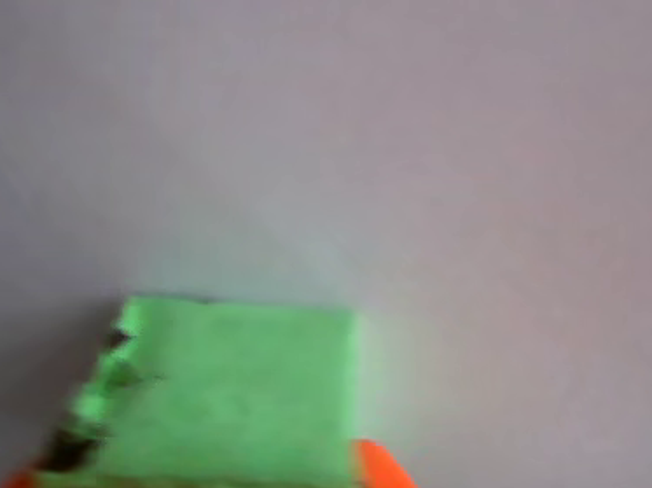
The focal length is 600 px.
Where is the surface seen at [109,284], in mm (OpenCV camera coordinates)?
(-29, 5, 82)

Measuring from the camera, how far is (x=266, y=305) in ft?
0.262

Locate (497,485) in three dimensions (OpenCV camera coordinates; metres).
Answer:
(0.024, 0.034, 0.090)

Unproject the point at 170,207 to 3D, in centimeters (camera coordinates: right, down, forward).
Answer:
(-1.9, -0.5, 7.5)

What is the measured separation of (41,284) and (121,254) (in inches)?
0.55

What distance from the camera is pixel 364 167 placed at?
2.68 inches

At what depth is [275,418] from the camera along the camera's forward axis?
0.191 ft

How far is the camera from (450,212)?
0.228 ft

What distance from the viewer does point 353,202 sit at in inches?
2.78

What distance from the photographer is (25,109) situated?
0.071 meters

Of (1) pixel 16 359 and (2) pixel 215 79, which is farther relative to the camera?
(1) pixel 16 359

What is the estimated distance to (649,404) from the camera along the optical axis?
0.079 metres

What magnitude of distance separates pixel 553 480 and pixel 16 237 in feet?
0.264

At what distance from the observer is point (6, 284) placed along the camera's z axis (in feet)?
0.277

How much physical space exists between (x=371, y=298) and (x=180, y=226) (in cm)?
2.6

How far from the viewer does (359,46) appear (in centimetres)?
6.1

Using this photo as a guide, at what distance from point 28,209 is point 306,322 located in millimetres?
39

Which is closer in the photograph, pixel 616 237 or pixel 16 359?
pixel 616 237

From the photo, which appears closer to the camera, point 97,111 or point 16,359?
point 97,111

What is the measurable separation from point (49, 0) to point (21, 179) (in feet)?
0.076
